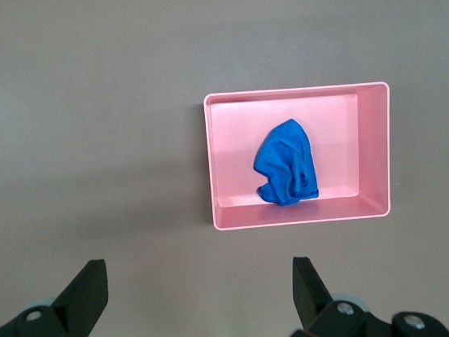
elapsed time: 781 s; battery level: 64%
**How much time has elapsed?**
The elapsed time is 781 s.

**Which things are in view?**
Pink bin, blue cloth, black gripper fingers, grey surface.

**my fingertips and the pink bin located at x=296, y=220: how far apart?**
0.445 m

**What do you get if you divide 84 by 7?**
Dividing 84 by 7 gives 12.

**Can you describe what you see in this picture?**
A crumpled blue cloth lies in a pink rectangular bin on a plain grey surface, with two black gripper fingers at the bottom edge.

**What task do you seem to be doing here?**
Possibly picking up or placing a cloth.

